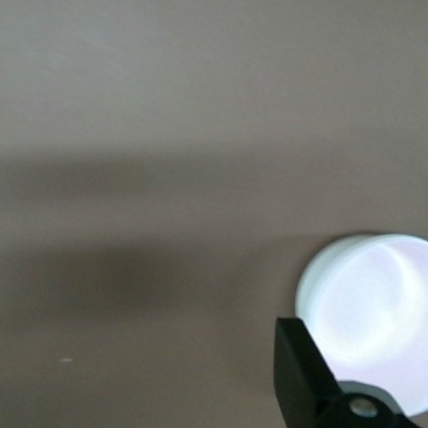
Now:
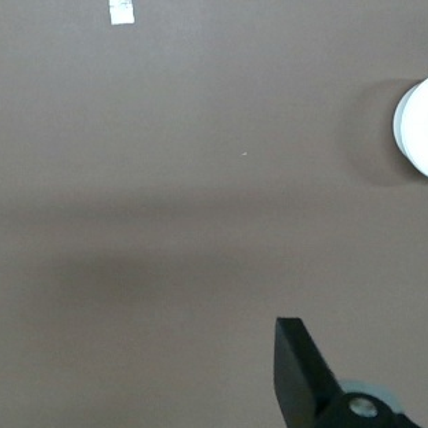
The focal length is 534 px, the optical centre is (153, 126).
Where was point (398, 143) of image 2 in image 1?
hidden
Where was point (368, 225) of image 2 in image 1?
out of view
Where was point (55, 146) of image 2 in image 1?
out of view
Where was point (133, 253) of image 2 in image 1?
out of view
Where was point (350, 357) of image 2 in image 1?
out of view
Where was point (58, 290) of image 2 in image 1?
out of view
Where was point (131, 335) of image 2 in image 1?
out of view
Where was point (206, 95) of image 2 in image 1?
[0, 271]
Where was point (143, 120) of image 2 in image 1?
out of view
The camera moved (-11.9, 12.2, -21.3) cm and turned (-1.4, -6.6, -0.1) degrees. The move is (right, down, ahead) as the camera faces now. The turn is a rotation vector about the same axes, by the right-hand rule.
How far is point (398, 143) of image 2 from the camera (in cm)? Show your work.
In image 1: hidden, so can't triangulate
Estimated depth ≈ 57.3 cm
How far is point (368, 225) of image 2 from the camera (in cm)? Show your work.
In image 1: out of view, so can't triangulate
Estimated depth ≈ 59.4 cm
